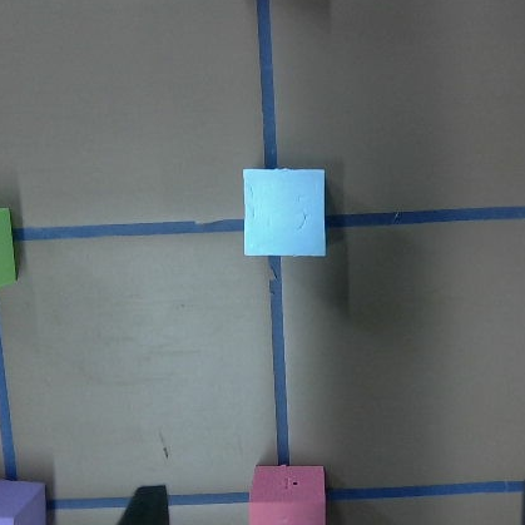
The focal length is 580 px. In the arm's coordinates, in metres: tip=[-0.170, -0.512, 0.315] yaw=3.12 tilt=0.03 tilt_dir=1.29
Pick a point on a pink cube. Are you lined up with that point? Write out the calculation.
Pink cube: at (288, 494)
Spot straight below the gripper: (314, 301)
Error right in the image ≈ -0.024 m
Error up in the image ≈ -0.156 m
Image right, in the arm's axes = (cos(yaw), sin(yaw)) = (cos(3.12), sin(3.12)) = (-1.000, 0.022)
Image up, in the arm's axes = (-sin(yaw), cos(yaw)) = (-0.022, -1.000)
Move = error right × image right + error up × image up = -0.024 × (-1.000, 0.022) + (-0.156) × (-0.022, -1.000) = (0.027, 0.155) m
New position = tip + move = (-0.170, -0.512) + (0.027, 0.155) = (-0.143, -0.357) m
Length of the move = √(0.027² + 0.155²) = 0.157 m
Lined up (within 0.02 m)? 0.157 ≥ 0.02, so no
